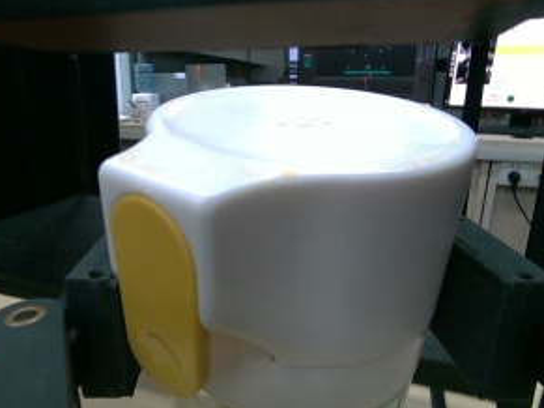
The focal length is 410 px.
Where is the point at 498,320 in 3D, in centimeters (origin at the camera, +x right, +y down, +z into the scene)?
(4.0, 2.1, 7.3)

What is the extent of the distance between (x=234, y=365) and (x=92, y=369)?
0.096 ft

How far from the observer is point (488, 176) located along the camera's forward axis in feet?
4.272

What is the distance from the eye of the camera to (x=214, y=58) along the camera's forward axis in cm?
550.0

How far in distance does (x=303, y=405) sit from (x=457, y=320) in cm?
3.7

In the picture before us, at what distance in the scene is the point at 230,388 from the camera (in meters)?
0.068

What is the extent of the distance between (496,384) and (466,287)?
0.058 feet

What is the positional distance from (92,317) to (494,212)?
1473 millimetres

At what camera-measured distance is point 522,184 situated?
1281 millimetres

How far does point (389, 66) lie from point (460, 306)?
176.5 centimetres

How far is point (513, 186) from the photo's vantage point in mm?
1289

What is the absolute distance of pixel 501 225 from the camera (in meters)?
1.351

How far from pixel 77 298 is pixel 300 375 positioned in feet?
0.134

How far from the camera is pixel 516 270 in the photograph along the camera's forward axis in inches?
2.90

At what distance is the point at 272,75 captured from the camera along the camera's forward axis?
6.369 metres

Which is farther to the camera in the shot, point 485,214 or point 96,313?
point 485,214

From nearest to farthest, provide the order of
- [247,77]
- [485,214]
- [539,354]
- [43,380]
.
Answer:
[43,380] → [539,354] → [485,214] → [247,77]

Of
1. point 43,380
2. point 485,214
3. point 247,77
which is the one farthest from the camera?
point 247,77

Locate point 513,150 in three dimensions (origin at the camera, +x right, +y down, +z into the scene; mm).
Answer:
(709, -157, 1230)

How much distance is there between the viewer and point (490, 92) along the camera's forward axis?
1.631m

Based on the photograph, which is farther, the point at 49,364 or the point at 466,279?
the point at 466,279

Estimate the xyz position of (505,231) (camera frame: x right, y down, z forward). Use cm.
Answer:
(75.8, 8.8, 135.6)
